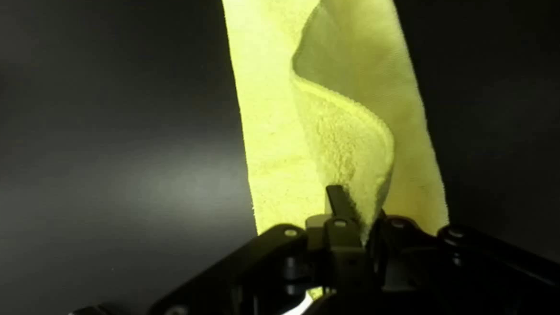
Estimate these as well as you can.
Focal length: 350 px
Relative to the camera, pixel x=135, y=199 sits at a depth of 40 cm.
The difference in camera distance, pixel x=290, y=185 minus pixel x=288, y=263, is 18 cm.
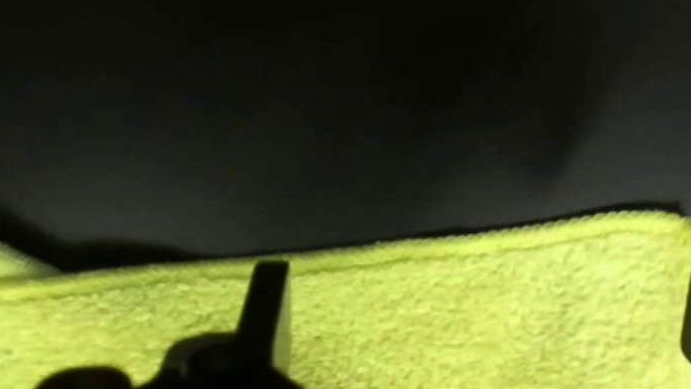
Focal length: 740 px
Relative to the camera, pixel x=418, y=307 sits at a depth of 22 cm.
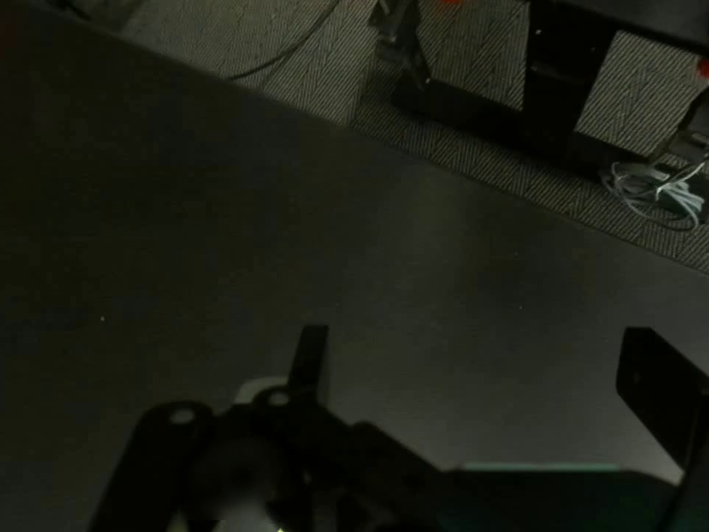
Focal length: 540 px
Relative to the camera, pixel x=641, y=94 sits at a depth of 106 cm.
